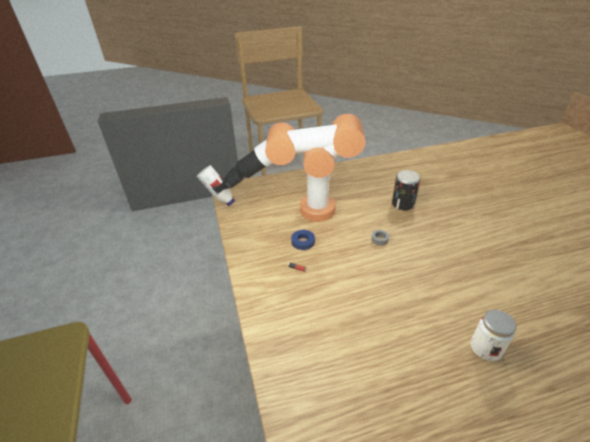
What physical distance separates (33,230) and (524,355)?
8.012 ft

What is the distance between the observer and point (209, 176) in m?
1.107

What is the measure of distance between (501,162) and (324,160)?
0.793 metres

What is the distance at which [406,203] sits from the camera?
3.815ft

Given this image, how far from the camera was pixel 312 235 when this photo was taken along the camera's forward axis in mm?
1076

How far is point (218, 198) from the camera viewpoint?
3.733 ft

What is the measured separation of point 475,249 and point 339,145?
48.0cm

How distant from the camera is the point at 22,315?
169.2 centimetres

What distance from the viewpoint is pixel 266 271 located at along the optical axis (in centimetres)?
99.6

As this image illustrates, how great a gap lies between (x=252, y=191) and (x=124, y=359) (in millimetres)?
885

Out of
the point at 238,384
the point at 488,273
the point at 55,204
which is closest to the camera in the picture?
the point at 488,273

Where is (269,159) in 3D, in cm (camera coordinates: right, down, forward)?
(-7.1, -17.3, 104.6)

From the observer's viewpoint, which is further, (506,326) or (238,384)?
(238,384)

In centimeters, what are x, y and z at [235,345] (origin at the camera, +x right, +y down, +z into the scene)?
(-24.7, 52.0, 154.5)

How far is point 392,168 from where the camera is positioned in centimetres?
138.3

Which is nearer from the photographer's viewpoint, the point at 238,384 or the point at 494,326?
the point at 494,326

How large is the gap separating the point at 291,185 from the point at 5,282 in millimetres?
1592

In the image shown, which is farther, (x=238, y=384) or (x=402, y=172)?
(x=238, y=384)

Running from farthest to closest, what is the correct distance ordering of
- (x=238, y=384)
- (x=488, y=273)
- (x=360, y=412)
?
(x=238, y=384)
(x=488, y=273)
(x=360, y=412)

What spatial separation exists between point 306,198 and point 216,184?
0.286m

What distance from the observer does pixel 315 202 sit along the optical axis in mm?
1130

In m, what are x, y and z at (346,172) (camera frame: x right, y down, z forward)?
(0.189, -0.179, 1.371)

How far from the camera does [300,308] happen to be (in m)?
0.897
